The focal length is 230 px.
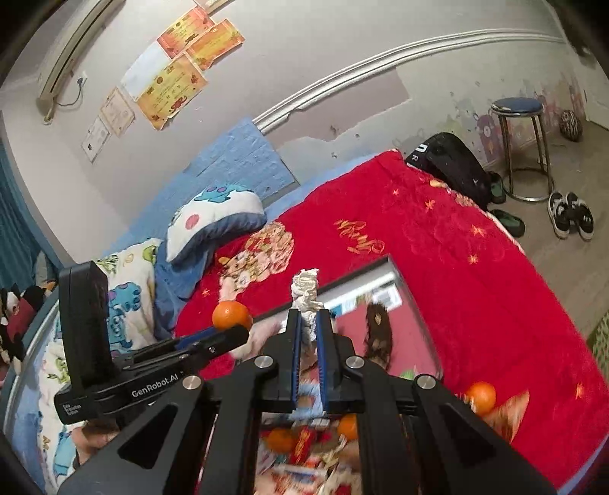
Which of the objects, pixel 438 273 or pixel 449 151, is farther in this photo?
pixel 449 151

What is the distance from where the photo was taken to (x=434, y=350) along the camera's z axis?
0.219 meters

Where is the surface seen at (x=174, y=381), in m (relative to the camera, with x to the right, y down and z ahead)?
(-0.081, 0.078, 0.111)

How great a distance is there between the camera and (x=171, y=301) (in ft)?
2.255

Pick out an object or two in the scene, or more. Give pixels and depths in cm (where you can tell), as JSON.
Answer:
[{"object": "tangerine", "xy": [230, 314], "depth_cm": 19.3}, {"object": "black bag", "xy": [452, 167], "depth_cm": 79.9}, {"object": "stool", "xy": [521, 144]}, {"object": "white frilly scrunchie", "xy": [306, 293], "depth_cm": 13.3}]

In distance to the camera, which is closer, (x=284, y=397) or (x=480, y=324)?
(x=284, y=397)

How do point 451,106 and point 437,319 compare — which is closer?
point 437,319

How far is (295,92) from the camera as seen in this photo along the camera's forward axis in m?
0.859

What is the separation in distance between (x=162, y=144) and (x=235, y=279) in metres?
0.881

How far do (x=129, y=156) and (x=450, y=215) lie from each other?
1.481 metres

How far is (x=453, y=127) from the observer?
911mm

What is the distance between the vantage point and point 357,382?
69 mm

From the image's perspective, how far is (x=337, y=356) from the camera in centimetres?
8.0

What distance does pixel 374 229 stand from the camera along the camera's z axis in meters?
0.484

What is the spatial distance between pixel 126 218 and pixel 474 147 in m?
2.150

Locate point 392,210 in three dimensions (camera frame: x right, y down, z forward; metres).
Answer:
(0.197, -0.101, 0.500)

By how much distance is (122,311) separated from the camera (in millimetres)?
539

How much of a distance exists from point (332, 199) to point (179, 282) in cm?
57.0
